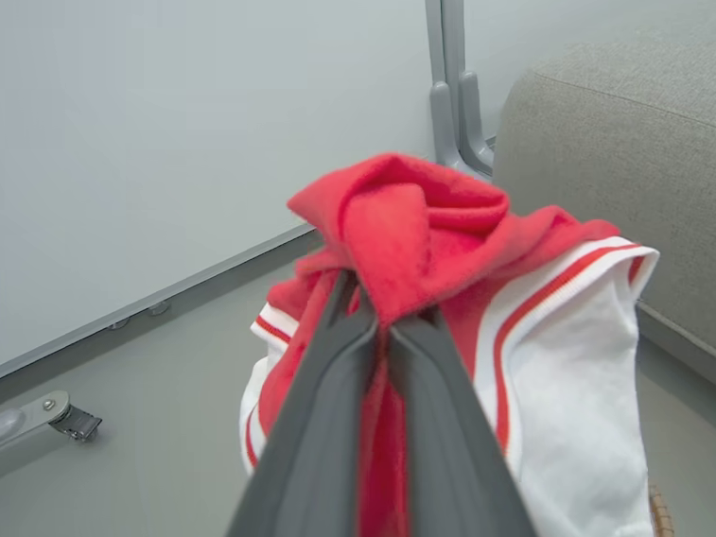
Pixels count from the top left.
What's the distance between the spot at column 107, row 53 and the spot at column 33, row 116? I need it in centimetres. around 11.6 centimetres
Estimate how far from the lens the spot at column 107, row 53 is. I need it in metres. around 0.543 metres
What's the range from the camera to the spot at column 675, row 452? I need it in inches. around 19.9 inches
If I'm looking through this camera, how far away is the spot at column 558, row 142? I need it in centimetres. around 52.2 centimetres
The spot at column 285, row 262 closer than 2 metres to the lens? yes
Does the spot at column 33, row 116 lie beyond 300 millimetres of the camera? yes
